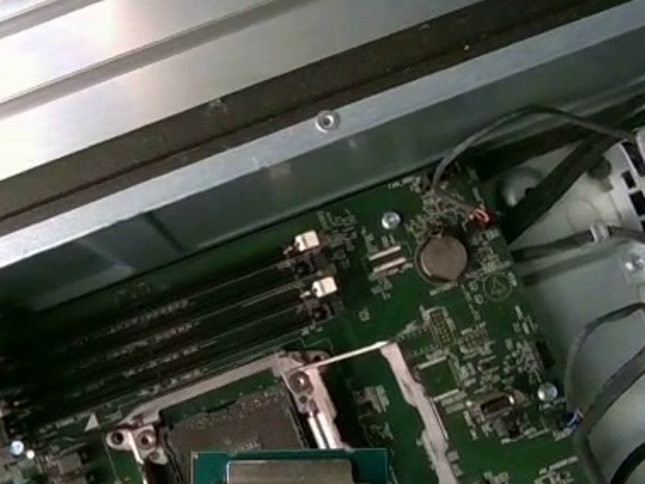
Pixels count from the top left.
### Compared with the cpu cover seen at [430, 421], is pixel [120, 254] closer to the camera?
yep

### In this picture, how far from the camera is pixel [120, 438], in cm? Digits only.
28.4

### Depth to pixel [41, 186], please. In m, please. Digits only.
0.147

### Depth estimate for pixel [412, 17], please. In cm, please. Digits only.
33.5

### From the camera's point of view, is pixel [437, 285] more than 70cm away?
nope

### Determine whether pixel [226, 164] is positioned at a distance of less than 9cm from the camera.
nope

